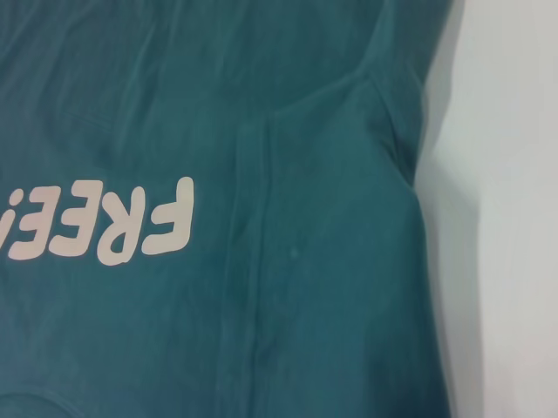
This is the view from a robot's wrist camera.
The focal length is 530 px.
How far off is point column 86, row 318 from whoever took this picture?
Maybe 32.2 centimetres.
How far away does point column 464, row 114 sit from the point where this was shot?
I'd say 26.5 centimetres.
How much larger is the depth of point column 78, row 61 than that of point column 432, row 185?
It's 16.6 centimetres farther away.
Does the camera see point column 248, row 52 at a greater distance than point column 497, row 366?
Yes
How far from the camera would you say point column 495, row 305 is?
About 22.7 centimetres from the camera.
distance from point column 495, row 305 to point column 86, row 318?
Roughly 23.1 centimetres.
